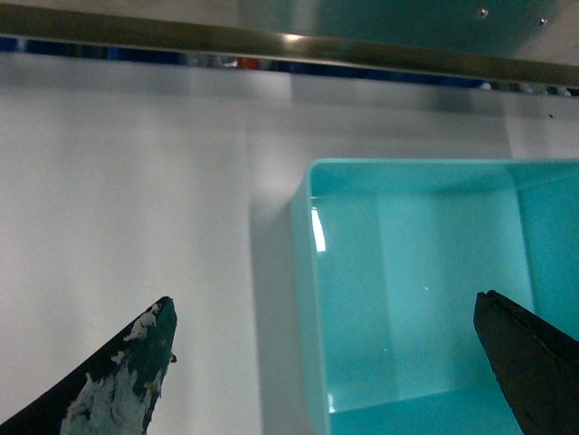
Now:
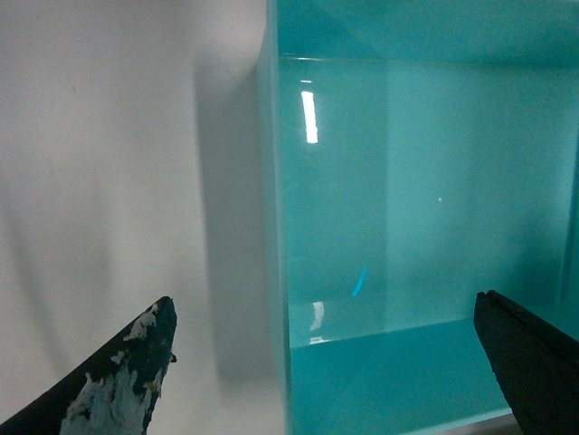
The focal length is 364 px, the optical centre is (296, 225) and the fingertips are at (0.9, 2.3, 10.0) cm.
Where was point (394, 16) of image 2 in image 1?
[378, 174]
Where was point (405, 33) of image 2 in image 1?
[386, 180]
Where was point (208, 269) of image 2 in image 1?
[257, 348]
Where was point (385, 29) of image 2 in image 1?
[373, 180]
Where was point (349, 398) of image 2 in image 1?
out of view
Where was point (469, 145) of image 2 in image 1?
[439, 246]
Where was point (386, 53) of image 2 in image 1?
[374, 191]
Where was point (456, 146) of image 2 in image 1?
[431, 247]
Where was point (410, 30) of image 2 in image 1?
[389, 179]
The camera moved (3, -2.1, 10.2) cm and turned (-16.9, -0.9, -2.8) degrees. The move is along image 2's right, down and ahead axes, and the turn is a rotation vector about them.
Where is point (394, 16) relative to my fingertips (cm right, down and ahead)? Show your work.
In image 1: (378, 174)
Lens distortion: small
Corrected for the turn = (378, 174) rotated by (16.9, 0.9, 2.8) degrees = (397, 61)
Disparity in y = 61 - 16 = 45 px
Pixels from centre = 61 - 225 = -164 px
Depth = (focal length * move down - pixels from centre * move ahead) / disparity = (364 * (-2.1) - (-164) * 10.2) / 45 = (-764.4 - (-1672.8)) / 45 = 908.4 / 45 = 20.2 cm
Right of the camera ≈ 5.5 cm
Down from the camera ≈ -11.8 cm
From the fingertips = (right, down, depth) - fingertips = (5.5, -11.8, 20.2) - (0.9, 2.3, 10.0) = (4.6, -14.1, 10.2) cm
Between the fingers? no
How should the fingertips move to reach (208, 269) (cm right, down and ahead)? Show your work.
In image 1: (257, 348)
Lens distortion: small
Corrected for the turn = (257, 348) rotated by (16.9, 0.9, 2.8) degrees = (262, 234)
Disparity in x = 262 - 208 = 54 px
Pixels from centre = 262 - 296 = -34 px
Depth = (focal length * move right - pixels from centre * move ahead) / disparity = (364 * 3 - (-34) * 10.2) / 54 = (1092 - (-346.8)) / 54 = 1438.8 / 54 = 26.6 cm
Right of the camera = (x - centre x) * depth / focal length = (208 - 296) * 26.6 / 364 = -6.4 cm
Down from the camera = (y - centre y) * depth / focal length = (269 - 225) * 26.6 / 364 = 3.2 cm
From the fingertips = (right, down, depth) - fingertips = (-6.4, 3.2, 26.6) - (0.9, 2.3, 10.0) = (-7.3, 0.9, 16.6) cm
Between the fingers? no
